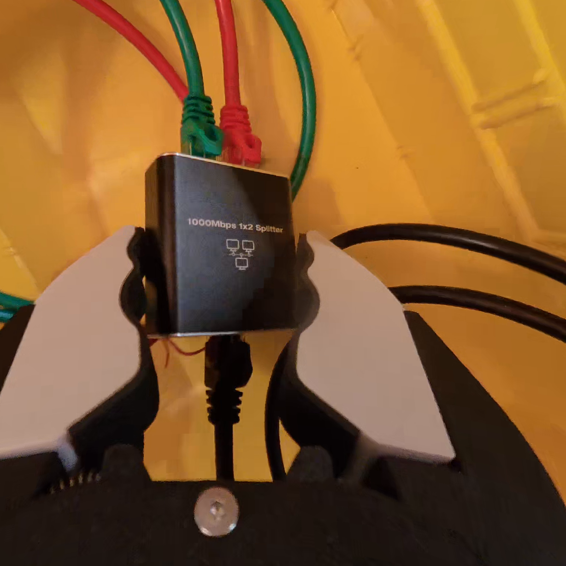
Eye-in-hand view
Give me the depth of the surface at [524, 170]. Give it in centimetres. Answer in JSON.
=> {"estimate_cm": 11.9}
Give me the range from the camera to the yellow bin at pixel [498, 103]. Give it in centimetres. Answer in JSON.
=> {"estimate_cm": 11.3}
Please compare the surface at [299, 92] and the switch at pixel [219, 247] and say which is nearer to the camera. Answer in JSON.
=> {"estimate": "switch at pixel [219, 247]"}
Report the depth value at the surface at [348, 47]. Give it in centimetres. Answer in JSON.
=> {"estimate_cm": 16.2}
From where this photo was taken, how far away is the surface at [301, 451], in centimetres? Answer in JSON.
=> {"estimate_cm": 6.4}
